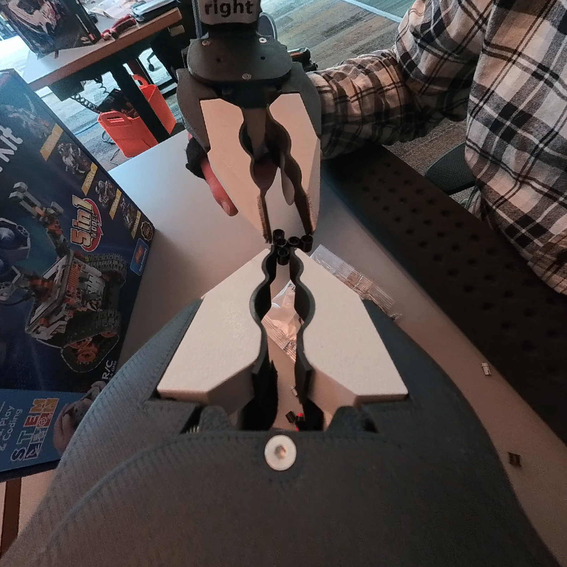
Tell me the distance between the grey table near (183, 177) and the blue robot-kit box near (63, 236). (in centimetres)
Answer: 26 cm.
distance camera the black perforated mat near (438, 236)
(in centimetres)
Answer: 28 cm.
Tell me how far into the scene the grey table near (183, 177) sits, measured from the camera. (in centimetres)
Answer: 46 cm.
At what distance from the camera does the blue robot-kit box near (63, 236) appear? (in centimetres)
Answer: 26 cm.
